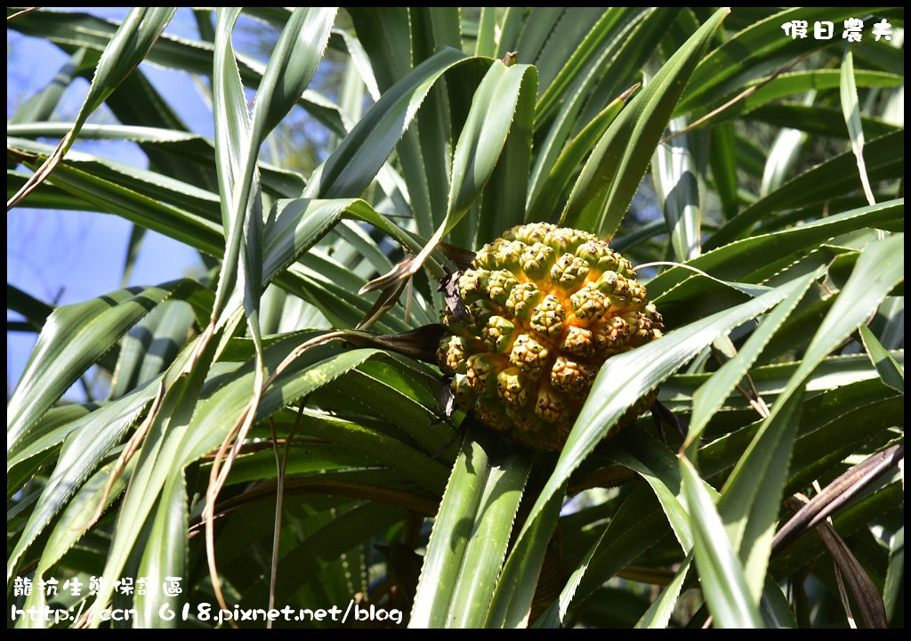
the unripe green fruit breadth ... 182 millimetres
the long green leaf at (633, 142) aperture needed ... 45 millimetres
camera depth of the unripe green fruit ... 979 millimetres
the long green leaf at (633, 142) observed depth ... 1084 millimetres
